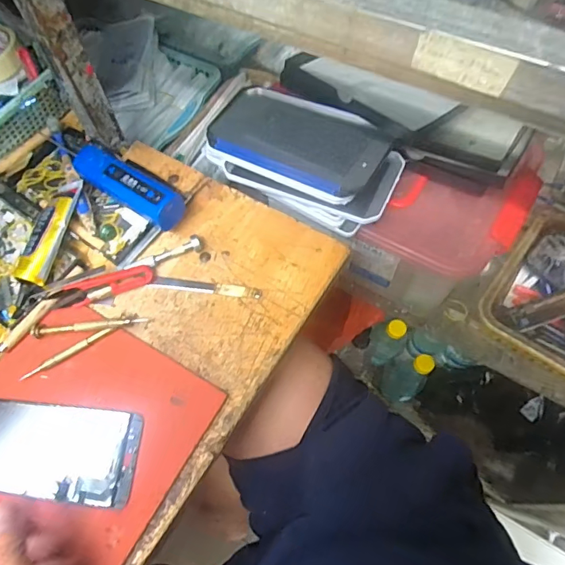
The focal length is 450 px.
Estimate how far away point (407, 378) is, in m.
0.843
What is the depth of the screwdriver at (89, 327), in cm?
42.9
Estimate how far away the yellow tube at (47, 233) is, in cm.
46.8
